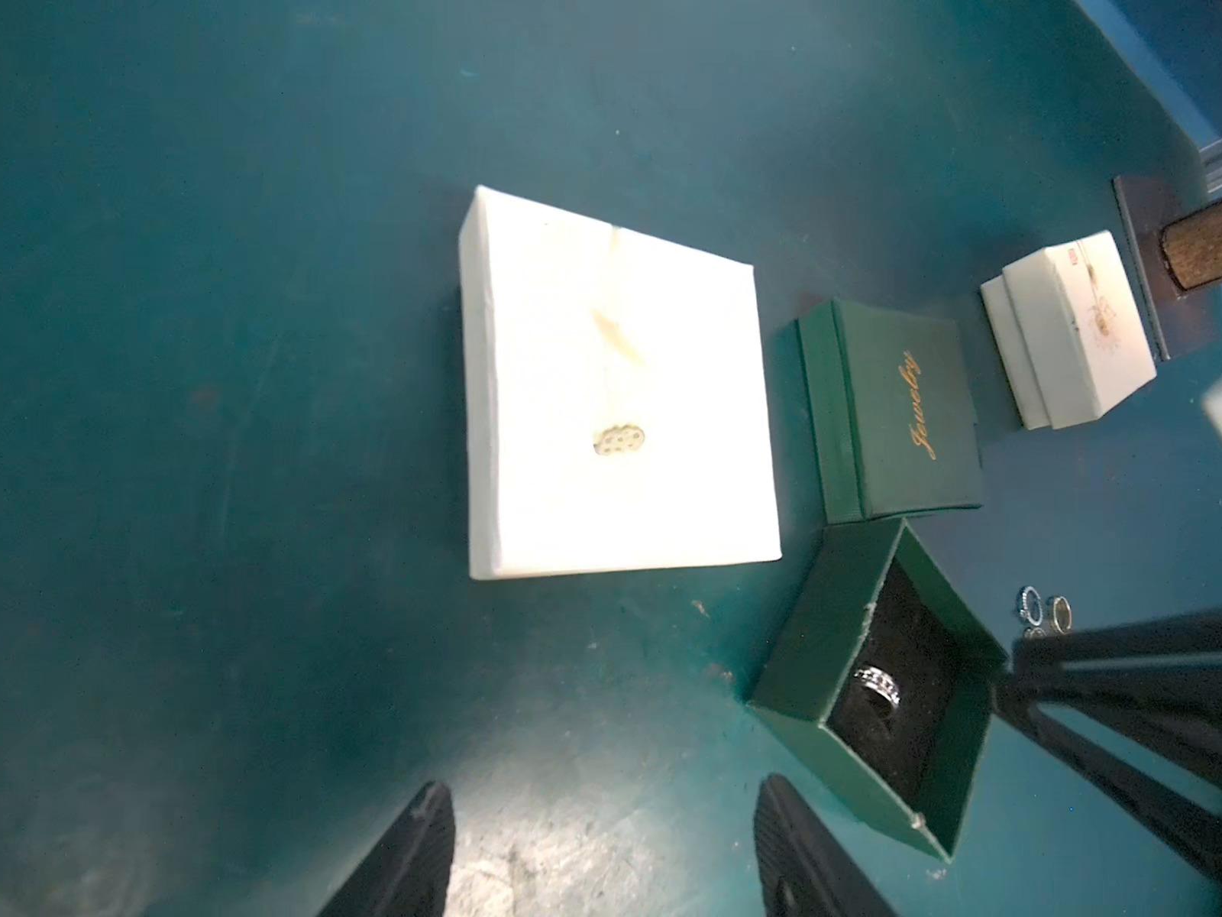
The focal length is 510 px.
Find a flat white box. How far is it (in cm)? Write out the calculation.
Position in the image: (619, 389)
Endpoints: (605, 222), (626, 570)
Size in pixels = sqrt((626 - 605)**2 + (570 - 222)**2) = 349 px
Real size ~ 8.5 cm
Depth = focal length * real size / size in pixels = 510 * 8.5 / 349 = 12.4 cm
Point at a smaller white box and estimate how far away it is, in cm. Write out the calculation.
Position in the image: (1070, 333)
Endpoints: (1042, 249), (1098, 418)
Size in pixels = sqrt((1098 - 1042)**2 + (418 - 249)**2) = 178 px
Real size ~ 8.5 cm
Depth = focal length * real size / size in pixels = 510 * 8.5 / 178 = 24.4 cm
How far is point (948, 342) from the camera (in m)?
0.224
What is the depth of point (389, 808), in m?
0.129
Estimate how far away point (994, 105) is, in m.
0.320
